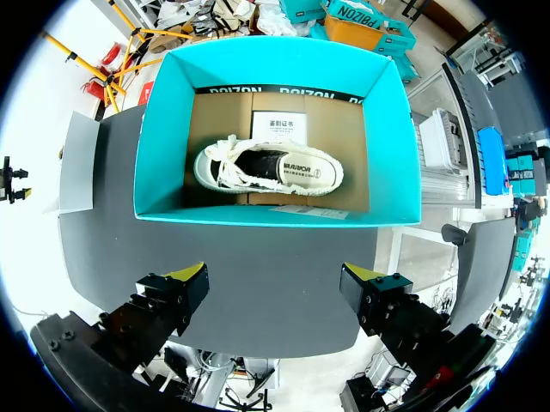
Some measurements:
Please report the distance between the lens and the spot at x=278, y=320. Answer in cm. 35.2 cm
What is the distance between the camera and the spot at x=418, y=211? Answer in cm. 19.8 cm
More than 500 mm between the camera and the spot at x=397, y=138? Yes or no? no
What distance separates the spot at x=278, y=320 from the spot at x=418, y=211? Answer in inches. 14.1 in
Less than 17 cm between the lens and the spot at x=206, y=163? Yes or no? no
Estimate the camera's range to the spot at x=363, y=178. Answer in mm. 346 mm
